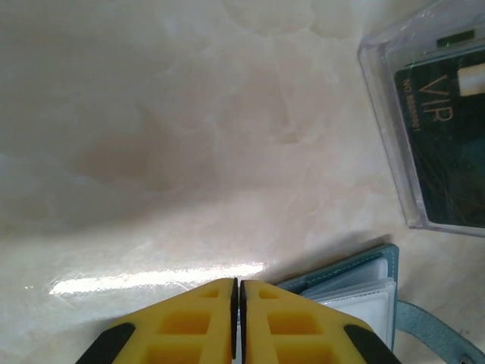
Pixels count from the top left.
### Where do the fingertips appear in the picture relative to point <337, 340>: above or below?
Above

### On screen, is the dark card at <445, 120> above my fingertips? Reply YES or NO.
YES

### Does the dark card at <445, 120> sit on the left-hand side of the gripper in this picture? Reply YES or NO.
NO

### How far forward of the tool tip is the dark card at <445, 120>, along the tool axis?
About 0.054 meters

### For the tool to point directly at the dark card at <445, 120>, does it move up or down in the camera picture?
Up

